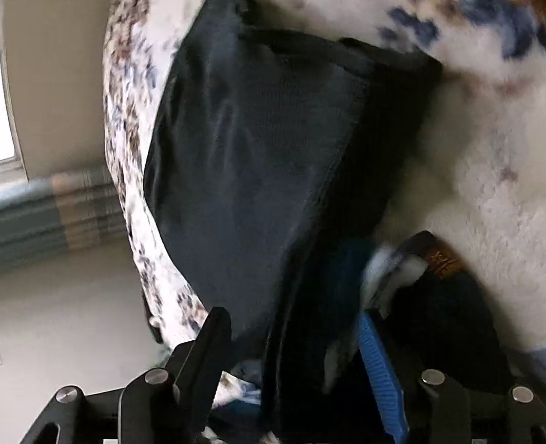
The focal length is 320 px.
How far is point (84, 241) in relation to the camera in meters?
1.724

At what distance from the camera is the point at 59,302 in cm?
159.1

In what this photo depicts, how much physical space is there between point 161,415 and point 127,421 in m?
0.011

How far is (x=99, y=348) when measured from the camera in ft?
5.111

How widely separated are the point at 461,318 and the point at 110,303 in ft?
6.577

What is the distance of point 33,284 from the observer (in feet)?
5.132

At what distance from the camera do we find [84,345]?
1534 millimetres

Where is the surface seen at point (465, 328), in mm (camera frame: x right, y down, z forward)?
(81, 45, 110)

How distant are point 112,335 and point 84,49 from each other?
1532 millimetres

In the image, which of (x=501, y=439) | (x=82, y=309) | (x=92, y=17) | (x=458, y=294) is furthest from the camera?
(x=82, y=309)

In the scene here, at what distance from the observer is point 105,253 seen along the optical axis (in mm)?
1870

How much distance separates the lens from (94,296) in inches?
67.18

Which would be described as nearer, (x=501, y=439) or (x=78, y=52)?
(x=501, y=439)

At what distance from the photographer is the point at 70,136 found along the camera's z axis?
1.263m

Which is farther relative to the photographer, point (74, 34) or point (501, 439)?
point (74, 34)

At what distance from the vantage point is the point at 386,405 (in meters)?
0.072

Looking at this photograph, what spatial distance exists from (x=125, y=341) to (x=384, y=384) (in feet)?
6.342

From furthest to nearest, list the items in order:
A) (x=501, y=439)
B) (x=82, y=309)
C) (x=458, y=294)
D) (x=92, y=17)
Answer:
(x=82, y=309) > (x=92, y=17) > (x=458, y=294) > (x=501, y=439)

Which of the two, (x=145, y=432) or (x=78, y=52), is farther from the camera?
(x=78, y=52)

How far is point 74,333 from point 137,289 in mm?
518

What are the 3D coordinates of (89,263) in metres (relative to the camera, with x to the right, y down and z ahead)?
(-1.203, 0.258, 1.796)

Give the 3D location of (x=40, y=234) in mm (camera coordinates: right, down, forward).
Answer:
(-1349, 61, 1459)

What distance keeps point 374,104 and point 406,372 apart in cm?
9.4
